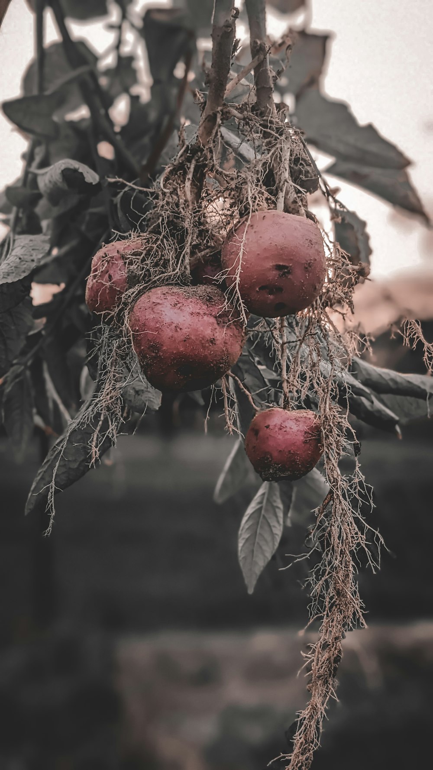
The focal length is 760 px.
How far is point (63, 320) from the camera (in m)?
0.56
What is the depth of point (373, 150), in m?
0.58
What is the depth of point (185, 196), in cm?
36.5
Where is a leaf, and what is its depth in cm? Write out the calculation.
Location: (70, 457)
Edges: (25, 513), (105, 416)
Span in pixels = sqrt((105 - 25)^2 + (513 - 416)^2) = 126 px
True span: about 6.6 cm
Distance = focal length * true span / span in pixels = 760 * 6.6 / 126 = 39.8 cm
